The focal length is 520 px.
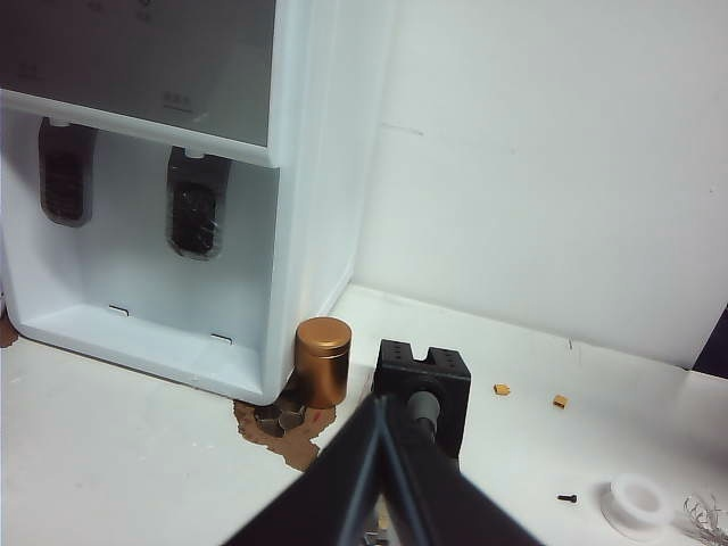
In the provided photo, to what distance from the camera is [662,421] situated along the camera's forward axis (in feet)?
1.639

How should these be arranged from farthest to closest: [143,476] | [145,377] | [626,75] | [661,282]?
1. [661,282]
2. [626,75]
3. [145,377]
4. [143,476]

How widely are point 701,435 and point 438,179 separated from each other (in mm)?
359

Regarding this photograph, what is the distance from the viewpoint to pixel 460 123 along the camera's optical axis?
1.780 feet

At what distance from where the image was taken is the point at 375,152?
0.574 meters

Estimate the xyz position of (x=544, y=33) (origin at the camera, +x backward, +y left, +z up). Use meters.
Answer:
(-0.492, -0.164, 0.226)

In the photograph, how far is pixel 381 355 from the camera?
1.331ft

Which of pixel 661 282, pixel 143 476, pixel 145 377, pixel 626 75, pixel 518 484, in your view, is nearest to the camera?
pixel 143 476

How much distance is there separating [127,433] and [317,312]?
188 mm

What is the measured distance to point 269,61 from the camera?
0.295 m

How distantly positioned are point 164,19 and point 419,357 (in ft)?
1.183

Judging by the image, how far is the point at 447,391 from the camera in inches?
14.97

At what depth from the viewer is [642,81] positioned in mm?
490

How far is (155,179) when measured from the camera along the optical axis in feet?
1.308

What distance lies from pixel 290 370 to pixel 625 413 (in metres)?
0.324

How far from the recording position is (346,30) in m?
0.364

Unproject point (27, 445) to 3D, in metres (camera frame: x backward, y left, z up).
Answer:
(-0.364, 0.241, -0.122)

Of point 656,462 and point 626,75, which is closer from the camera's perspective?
point 656,462

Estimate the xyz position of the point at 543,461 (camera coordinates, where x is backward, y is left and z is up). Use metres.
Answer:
(-0.428, -0.142, -0.156)

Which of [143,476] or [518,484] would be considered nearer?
[143,476]

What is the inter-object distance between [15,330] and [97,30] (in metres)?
0.296

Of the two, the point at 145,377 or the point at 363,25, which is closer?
the point at 363,25

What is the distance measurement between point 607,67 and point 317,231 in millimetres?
319
